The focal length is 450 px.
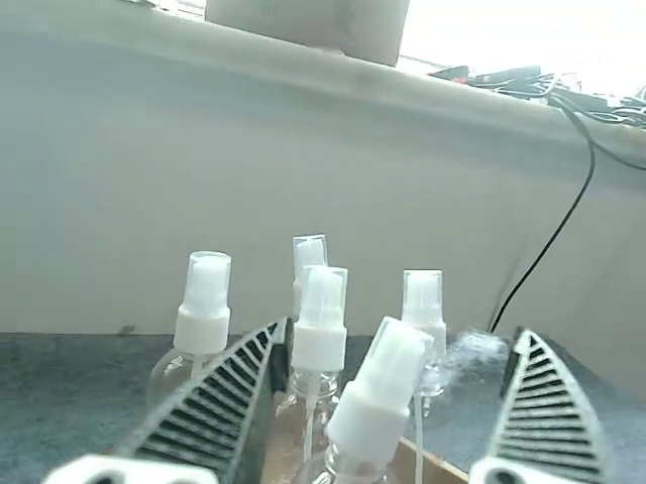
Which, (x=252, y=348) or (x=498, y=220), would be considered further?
(x=498, y=220)

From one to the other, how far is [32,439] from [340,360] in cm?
21.3

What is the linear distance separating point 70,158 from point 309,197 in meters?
0.198

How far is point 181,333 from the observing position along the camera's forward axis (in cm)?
19.5

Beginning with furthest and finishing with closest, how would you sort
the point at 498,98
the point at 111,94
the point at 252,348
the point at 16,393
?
1. the point at 498,98
2. the point at 111,94
3. the point at 16,393
4. the point at 252,348

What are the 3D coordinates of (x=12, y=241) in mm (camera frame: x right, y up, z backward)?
(-257, 1, -364)

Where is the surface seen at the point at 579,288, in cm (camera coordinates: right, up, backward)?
(30.3, -5.7, -56.4)

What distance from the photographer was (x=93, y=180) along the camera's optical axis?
369 millimetres

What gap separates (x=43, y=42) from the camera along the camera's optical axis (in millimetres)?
332

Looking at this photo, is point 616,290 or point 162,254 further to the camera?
point 616,290

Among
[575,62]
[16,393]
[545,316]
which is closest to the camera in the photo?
[16,393]

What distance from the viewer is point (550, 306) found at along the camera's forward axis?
1.830ft

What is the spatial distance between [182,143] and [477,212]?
30.6 centimetres

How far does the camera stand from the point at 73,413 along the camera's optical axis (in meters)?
0.298

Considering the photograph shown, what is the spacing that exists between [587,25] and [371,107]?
0.654m

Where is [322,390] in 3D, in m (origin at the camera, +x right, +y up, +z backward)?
(-0.005, -0.061, -0.187)

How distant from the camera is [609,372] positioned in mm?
620

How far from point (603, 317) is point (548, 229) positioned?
16.4cm

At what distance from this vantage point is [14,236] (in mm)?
363

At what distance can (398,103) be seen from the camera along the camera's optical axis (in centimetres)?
42.4

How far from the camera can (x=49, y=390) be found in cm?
31.6

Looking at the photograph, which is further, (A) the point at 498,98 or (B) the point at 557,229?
(B) the point at 557,229

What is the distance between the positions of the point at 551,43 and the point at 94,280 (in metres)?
0.854
